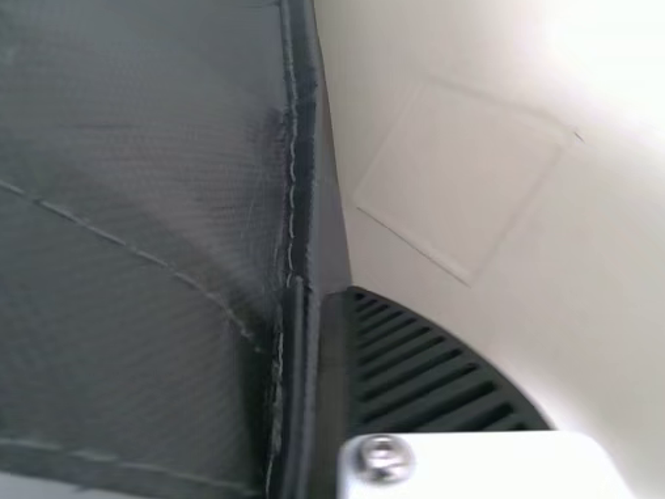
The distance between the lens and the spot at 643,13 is 14 cm.
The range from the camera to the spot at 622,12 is 14 cm.
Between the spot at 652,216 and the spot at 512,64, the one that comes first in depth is the spot at 652,216.
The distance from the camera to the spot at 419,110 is 18 cm.
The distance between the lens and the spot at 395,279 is 17 cm.
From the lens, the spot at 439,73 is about 18 cm away.
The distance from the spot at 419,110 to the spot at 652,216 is 9 cm.
